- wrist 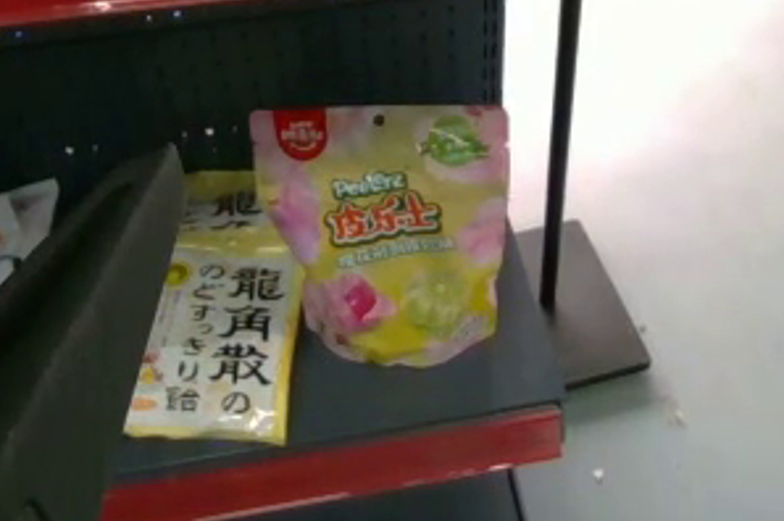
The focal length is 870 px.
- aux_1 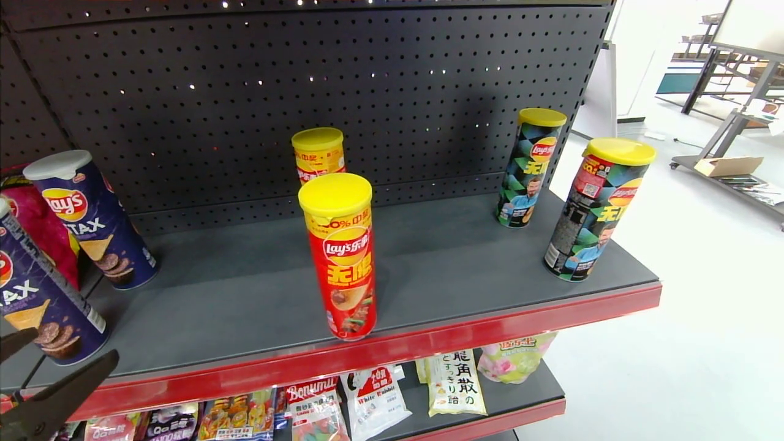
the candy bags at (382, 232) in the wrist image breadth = 16 cm
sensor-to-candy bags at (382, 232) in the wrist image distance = 60 cm
